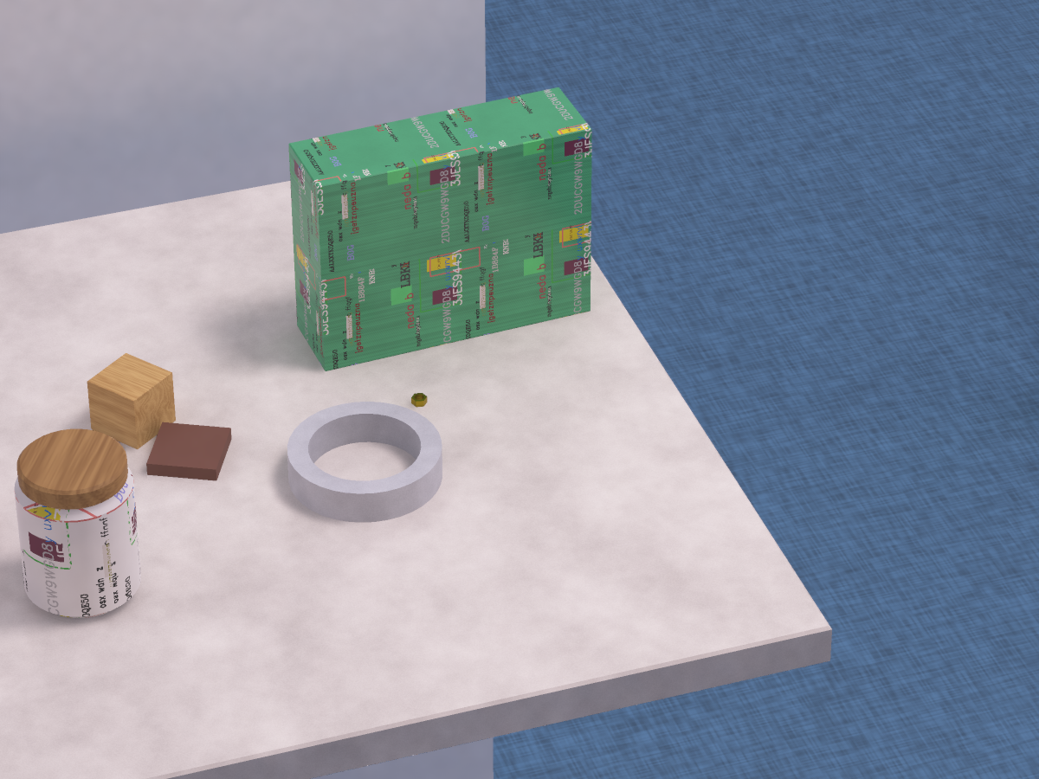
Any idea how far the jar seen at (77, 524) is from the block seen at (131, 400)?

about 0.19 meters

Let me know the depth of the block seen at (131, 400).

about 2.52 meters

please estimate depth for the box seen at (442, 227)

about 2.58 meters

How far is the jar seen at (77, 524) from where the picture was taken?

about 2.34 meters

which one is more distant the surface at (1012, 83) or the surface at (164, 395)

the surface at (1012, 83)

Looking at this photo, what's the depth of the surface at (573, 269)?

about 2.65 meters

